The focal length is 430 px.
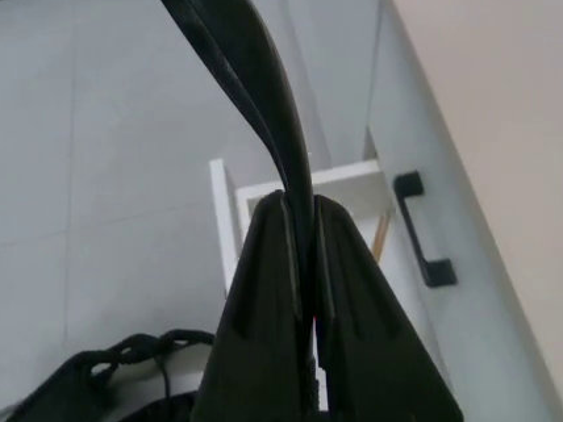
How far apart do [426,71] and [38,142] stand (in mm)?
1301

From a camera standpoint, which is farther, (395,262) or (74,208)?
(74,208)

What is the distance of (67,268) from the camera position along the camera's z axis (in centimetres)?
109.4

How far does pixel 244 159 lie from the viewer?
3.696ft

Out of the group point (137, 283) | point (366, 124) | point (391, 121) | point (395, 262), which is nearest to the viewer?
point (391, 121)

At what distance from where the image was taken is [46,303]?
3.502 ft

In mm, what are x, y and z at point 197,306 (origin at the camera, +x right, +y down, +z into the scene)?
(-196, 225, 995)

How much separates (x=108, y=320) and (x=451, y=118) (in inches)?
38.47

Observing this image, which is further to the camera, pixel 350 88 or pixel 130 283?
pixel 130 283

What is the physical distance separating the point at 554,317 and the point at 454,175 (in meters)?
0.094

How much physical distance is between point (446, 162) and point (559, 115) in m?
0.070

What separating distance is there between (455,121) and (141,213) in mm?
982

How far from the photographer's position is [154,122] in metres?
1.226

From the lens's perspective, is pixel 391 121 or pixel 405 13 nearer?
pixel 405 13

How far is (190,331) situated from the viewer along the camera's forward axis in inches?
31.93

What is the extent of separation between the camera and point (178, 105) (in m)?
1.235

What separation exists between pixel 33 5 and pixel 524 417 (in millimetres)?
1865

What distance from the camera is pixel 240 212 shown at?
0.569 meters

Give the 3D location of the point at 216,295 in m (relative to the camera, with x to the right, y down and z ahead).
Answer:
(-0.153, 0.198, 1.002)

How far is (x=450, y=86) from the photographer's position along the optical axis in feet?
0.896

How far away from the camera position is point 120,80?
1312 mm

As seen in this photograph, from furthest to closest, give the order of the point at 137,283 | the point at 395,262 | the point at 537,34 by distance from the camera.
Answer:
the point at 137,283
the point at 395,262
the point at 537,34

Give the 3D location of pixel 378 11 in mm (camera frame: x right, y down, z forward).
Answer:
(75, -156, 338)
